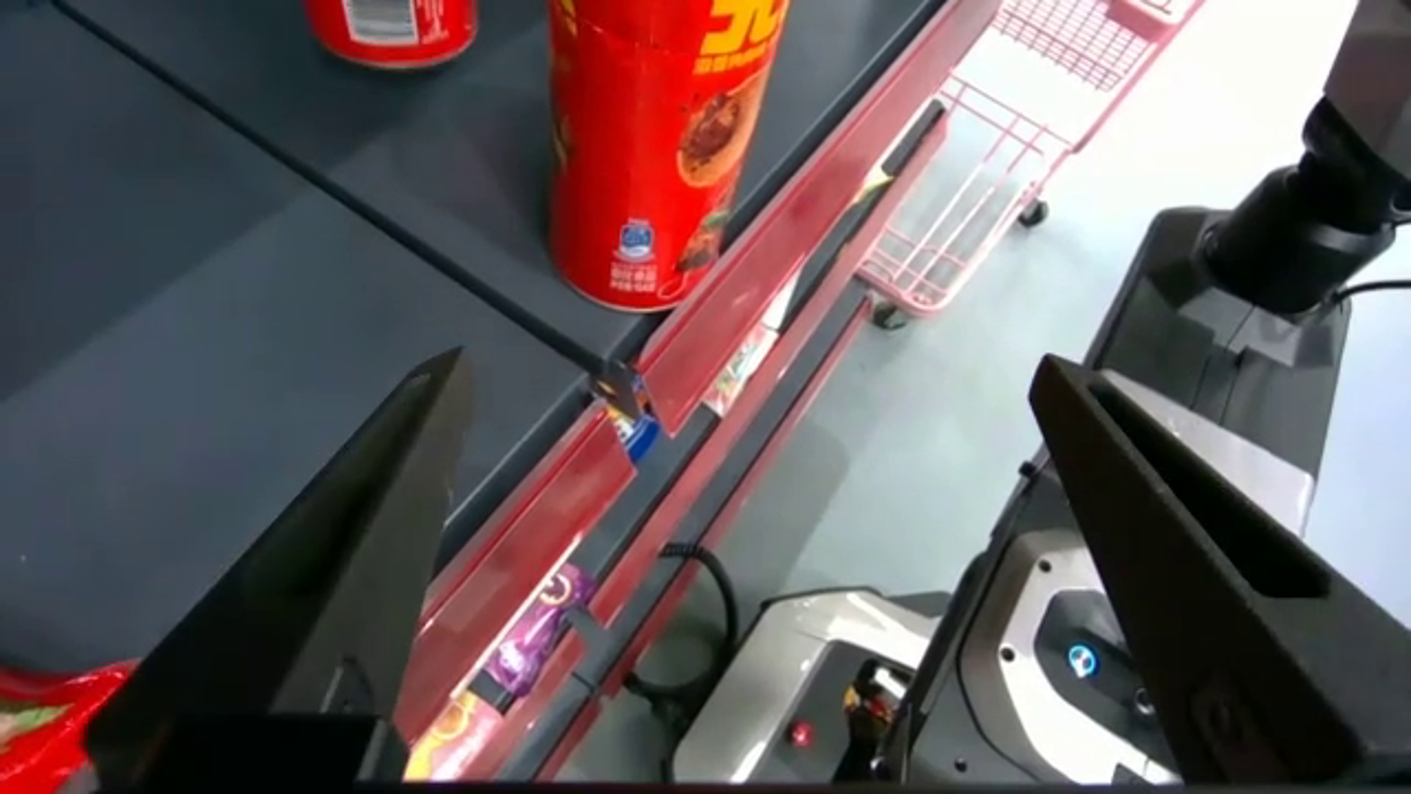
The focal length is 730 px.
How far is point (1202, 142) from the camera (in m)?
1.915
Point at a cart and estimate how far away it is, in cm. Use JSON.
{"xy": [1002, 162], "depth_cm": 174.9}
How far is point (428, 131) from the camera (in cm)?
29.6
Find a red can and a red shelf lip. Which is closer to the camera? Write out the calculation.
Red can: pixel (658, 78), depth ≈ 19.3 cm
Red shelf lip: pixel (693, 345), depth ≈ 29.1 cm
Depths: 19.3 < 29.1
Closer: red can
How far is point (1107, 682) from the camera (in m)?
0.398
